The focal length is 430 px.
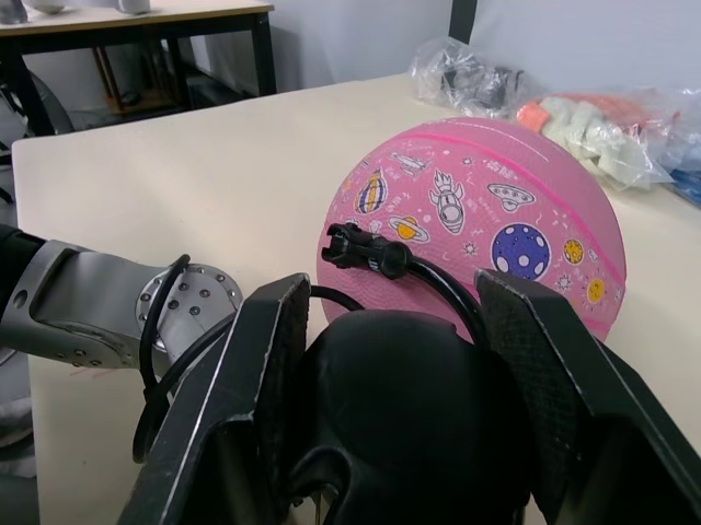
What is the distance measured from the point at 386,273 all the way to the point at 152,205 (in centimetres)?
39.0

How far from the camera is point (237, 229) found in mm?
443

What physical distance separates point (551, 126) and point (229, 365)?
63.3 cm

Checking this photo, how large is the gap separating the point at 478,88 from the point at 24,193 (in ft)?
2.179

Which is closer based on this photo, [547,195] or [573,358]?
[573,358]

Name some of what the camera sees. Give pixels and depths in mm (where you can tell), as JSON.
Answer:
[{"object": "black T-handle", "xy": [411, 405], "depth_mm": 66}, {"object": "thin black hose", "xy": [437, 289]}]

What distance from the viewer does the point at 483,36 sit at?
962 millimetres

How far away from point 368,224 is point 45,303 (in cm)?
16.7

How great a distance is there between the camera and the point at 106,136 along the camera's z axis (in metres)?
0.657

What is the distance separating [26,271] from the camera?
21.4cm

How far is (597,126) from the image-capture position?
0.537 meters

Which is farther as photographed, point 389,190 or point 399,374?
point 389,190

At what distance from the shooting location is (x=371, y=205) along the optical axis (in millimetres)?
209

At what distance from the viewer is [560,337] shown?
6.4 cm

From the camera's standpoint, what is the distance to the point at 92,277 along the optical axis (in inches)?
9.17

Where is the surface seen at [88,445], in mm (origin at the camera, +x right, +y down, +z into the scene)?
(-152, 110, 255)

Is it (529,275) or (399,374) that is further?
(529,275)

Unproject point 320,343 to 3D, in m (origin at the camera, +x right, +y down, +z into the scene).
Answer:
(-0.004, 0.015, 0.080)
